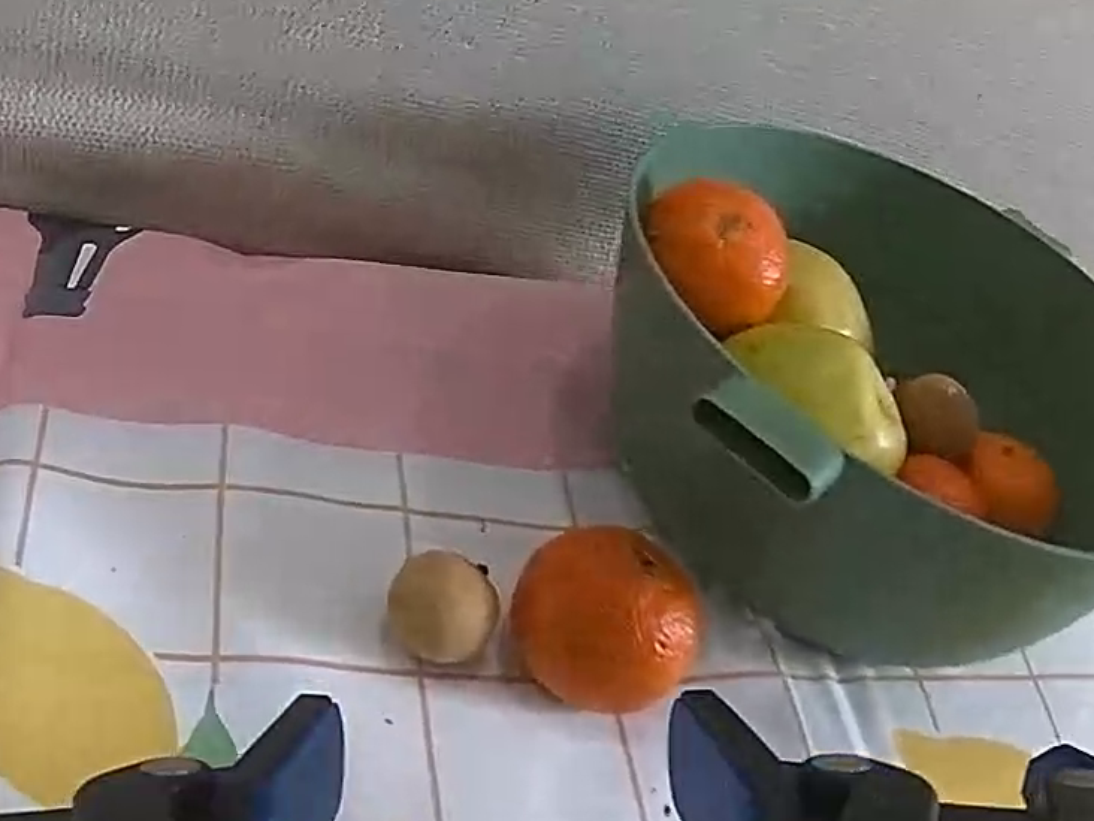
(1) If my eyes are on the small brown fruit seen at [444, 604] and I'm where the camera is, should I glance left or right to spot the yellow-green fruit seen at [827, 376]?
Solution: Right.
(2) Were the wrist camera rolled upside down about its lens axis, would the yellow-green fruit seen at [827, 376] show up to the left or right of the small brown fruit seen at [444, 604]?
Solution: Left.
